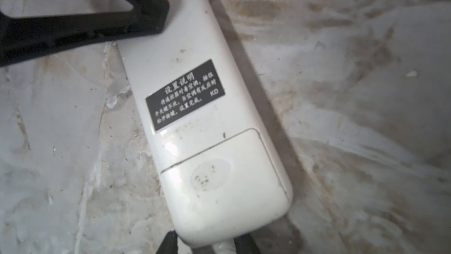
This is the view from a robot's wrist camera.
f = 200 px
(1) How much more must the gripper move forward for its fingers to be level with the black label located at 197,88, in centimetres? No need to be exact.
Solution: 3 cm
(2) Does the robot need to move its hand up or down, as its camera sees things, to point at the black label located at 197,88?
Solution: up
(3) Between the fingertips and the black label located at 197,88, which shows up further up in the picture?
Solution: the black label located at 197,88
